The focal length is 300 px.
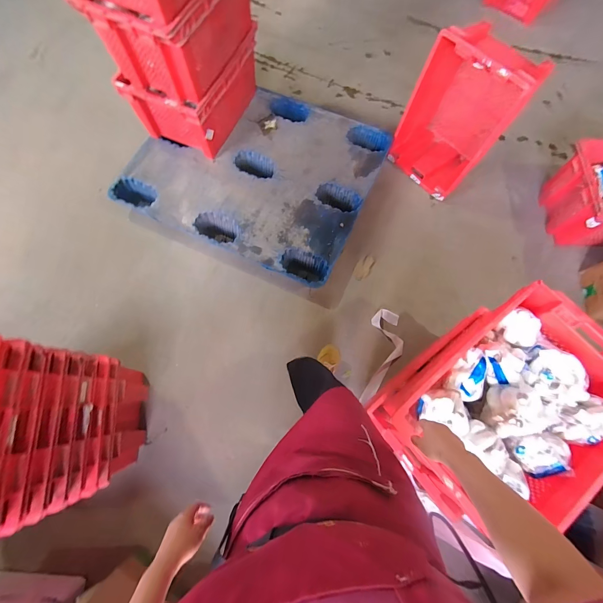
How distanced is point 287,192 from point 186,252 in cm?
62.2

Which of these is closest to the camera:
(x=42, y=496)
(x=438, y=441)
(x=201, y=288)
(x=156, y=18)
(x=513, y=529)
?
(x=513, y=529)

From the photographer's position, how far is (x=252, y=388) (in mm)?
1397

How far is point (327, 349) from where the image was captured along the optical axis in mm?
1278

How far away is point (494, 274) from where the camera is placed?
1703mm

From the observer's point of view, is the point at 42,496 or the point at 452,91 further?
the point at 452,91

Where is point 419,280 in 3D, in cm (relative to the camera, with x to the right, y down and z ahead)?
(60.5, -11.0, 154.8)

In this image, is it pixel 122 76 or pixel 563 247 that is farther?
pixel 563 247

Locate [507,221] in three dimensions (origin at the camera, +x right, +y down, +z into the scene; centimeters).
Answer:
(113.0, -43.9, 165.1)

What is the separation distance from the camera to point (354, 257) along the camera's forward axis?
1.573 m

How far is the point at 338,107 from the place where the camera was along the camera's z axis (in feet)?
5.956

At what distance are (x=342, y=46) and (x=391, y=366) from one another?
214.5 centimetres

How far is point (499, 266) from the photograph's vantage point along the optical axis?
66.64 inches

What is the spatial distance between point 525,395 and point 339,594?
32.58 inches

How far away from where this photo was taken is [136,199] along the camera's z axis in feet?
5.285

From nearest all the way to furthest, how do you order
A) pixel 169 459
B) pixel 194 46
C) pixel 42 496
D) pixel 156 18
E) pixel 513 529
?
1. pixel 513 529
2. pixel 42 496
3. pixel 156 18
4. pixel 194 46
5. pixel 169 459

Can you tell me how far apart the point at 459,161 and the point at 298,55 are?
1306 millimetres

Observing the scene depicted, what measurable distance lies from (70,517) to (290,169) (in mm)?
1902

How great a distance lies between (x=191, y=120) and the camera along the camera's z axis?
1323 mm

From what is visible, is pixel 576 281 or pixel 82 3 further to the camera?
pixel 576 281

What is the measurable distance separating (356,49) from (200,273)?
6.052ft

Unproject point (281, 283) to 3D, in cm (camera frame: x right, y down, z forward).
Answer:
(-10.1, -8.9, 150.7)

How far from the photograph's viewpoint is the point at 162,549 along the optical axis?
495 mm
